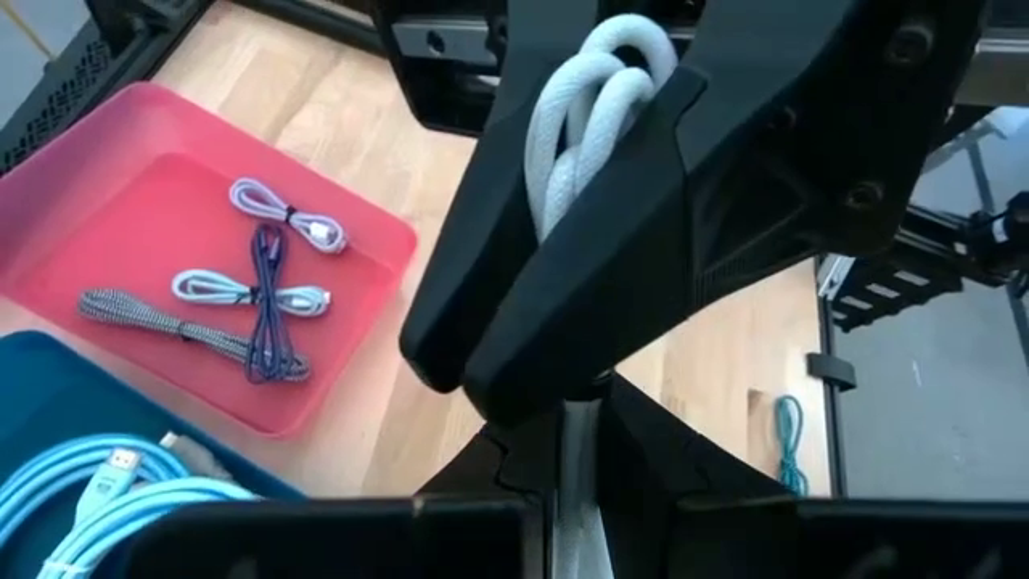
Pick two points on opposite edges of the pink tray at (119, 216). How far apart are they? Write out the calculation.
Actual size ~ 20.0 cm
Opposite edges: (128, 360), (251, 137)
Size in the image = sqrt((251 - 128)**2 + (360 - 137)**2) = 255 px
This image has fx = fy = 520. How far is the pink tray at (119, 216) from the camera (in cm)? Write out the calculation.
Distance from the camera = focal length * actual size / size in the image = 520 * 20.0 / 255 = 40.8 cm
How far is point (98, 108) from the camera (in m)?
0.400
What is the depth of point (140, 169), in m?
0.438
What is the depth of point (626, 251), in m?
0.066
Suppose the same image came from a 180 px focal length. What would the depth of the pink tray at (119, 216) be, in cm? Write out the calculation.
Distance from the camera = focal length * actual size / size in the image = 180 * 20.0 / 255 = 14.1 cm
